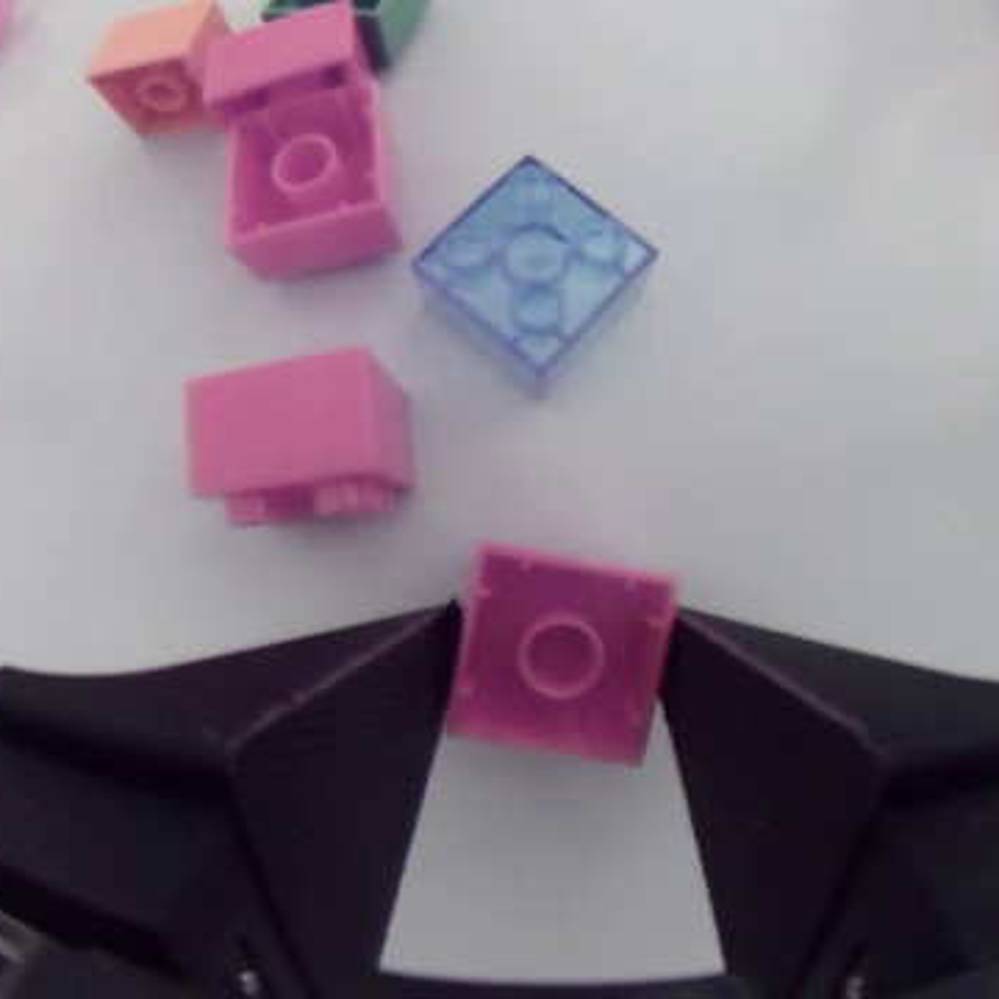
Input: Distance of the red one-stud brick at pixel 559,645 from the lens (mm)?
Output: Approx. 91 mm
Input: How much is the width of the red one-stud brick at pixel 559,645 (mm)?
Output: Approx. 30 mm
